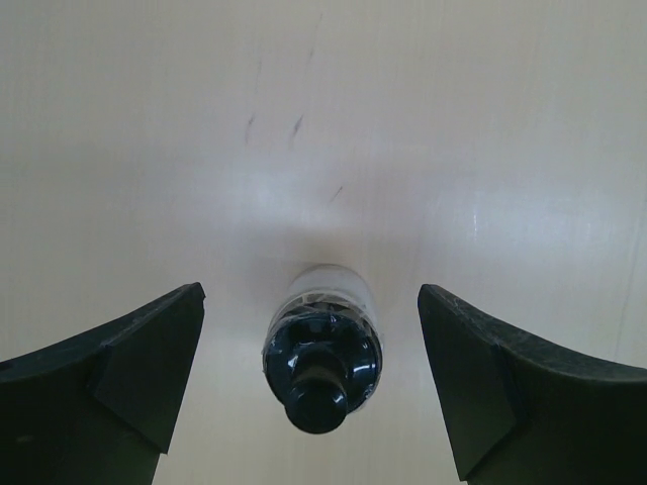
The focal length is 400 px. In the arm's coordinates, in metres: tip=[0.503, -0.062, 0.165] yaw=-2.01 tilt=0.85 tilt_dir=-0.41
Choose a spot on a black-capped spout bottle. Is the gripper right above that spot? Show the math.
Black-capped spout bottle: at (321, 351)
Spot straight below the gripper: (324, 263)
Gap right in the picture: about 0.003 m
Gap up in the picture: about -0.030 m
Picture right, in the arm's axes = (cos(yaw), sin(yaw)) = (cos(-2.01), sin(-2.01)) = (-0.425, -0.905)
Picture up, in the arm's axes = (-sin(yaw), cos(yaw)) = (0.905, -0.425)
Move = gap right * picture right + gap up * picture up = 0.003 * (-0.425, -0.905) + (-0.030) * (0.905, -0.425) = (-0.028, 0.010) m
New position = tip + move = (0.503, -0.062) + (-0.028, 0.010) = (0.475, -0.052) m
Length of the move = sqrt((-0.028)^2 + 0.010^2) = 0.030 m
Lined up (within 0.02 m)? 0.030 >= 0.02, so no
